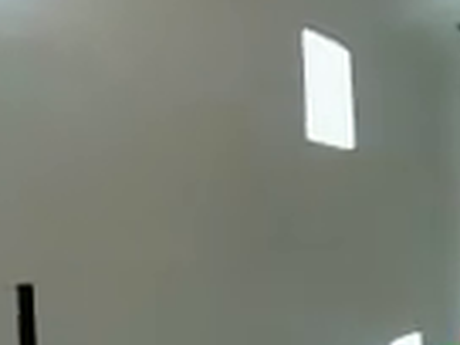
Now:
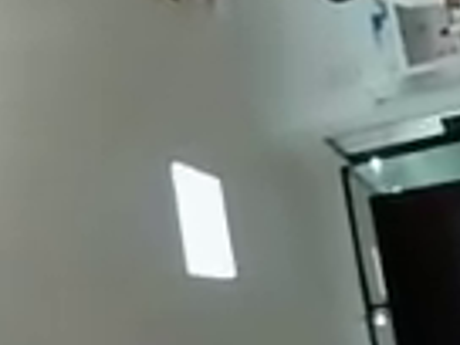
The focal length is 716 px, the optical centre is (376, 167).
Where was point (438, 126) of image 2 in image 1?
out of view
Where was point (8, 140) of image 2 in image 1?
out of view
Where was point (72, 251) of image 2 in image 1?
[193, 105]
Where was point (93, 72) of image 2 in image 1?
out of view
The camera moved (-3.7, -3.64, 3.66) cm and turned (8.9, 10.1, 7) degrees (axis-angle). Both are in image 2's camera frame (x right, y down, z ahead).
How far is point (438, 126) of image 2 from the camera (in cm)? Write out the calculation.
Same point in image 1: out of view, so can't triangulate
Estimated depth ≈ 607.1 cm
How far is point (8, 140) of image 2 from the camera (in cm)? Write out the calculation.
Same point in image 1: out of view, so can't triangulate
Estimated depth ≈ 225.4 cm
